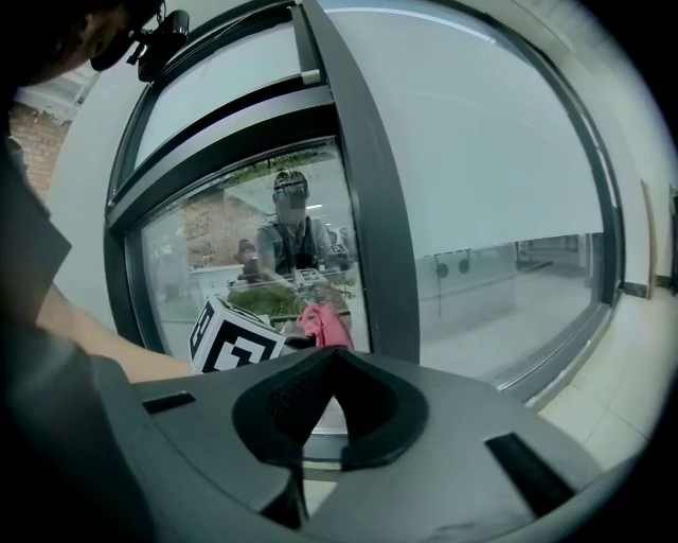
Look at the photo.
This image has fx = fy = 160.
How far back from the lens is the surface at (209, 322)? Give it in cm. Roughly 11.2 cm.
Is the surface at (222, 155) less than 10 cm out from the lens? No.
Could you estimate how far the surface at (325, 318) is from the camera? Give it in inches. Roughly 9.1 in.
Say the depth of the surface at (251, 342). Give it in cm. Roughly 11.9 cm.
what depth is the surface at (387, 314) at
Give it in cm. Roughly 19.6 cm.
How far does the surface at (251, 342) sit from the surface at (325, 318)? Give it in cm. Roughly 12.6 cm.
